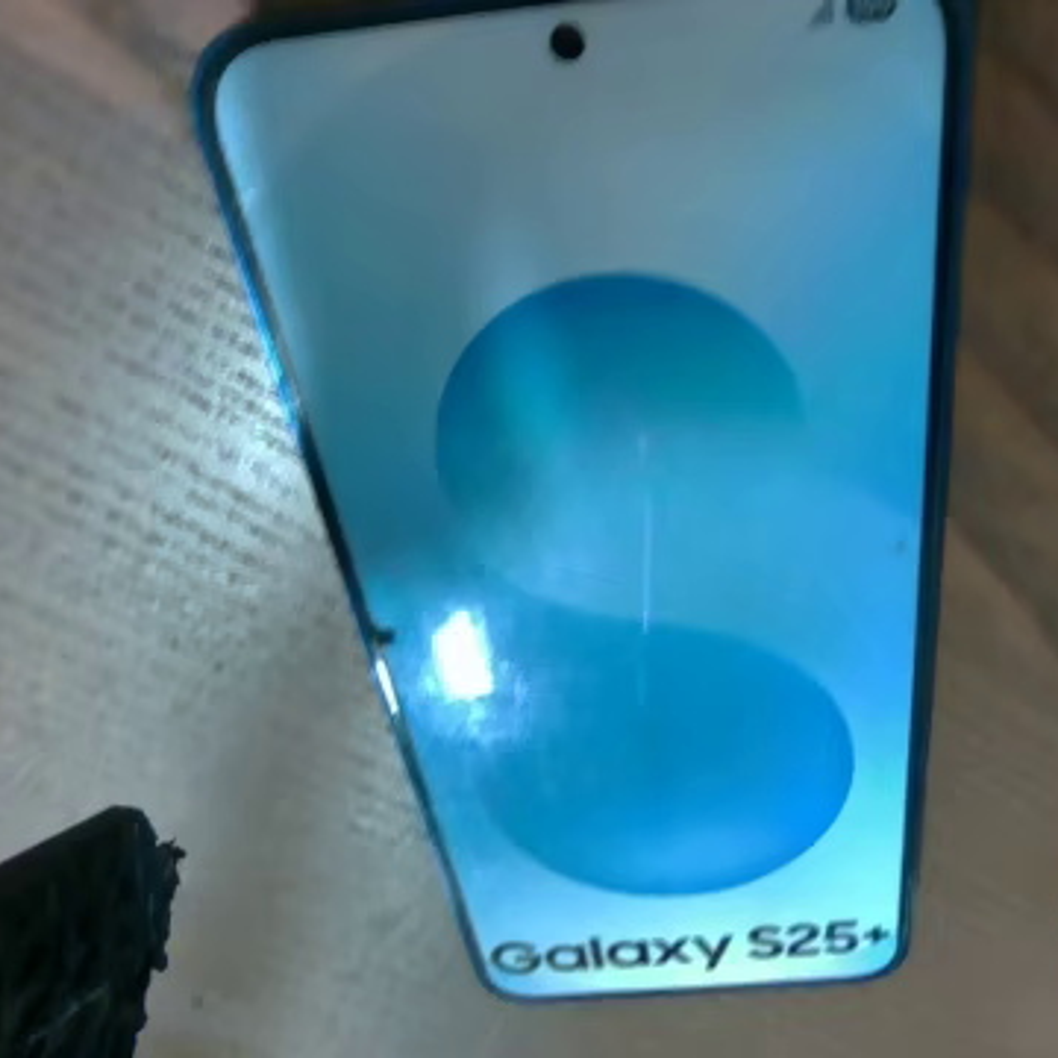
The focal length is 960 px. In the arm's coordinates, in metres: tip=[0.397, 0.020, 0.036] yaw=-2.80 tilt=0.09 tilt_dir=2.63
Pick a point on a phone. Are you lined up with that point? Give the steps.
Phone: at (589, 207)
Going straight down, the gripper lands at: (610, 640)
Error right in the picture ≈ -0.002 m
Error up in the picture ≈ 0.057 m
Picture right, in the arm's axes = (cos(yaw), sin(yaw)) = (cos(-2.80), sin(-2.80)) = (-0.942, -0.335)
Picture up, in the arm's axes = (-sin(yaw), cos(yaw)) = (0.335, -0.942)
Move = error right × picture right + error up × picture up = -0.002 × (-0.942, -0.335) + 0.057 × (0.335, -0.942) = (0.021, -0.053) m
Target = tip + move = (0.397, 0.020) + (0.021, -0.053) = (0.418, -0.033) m
Length of the move = √(0.021² + (-0.053)²) = 0.057 m
Lined up (within 0.02 m)? 0.057 ≥ 0.02, so no
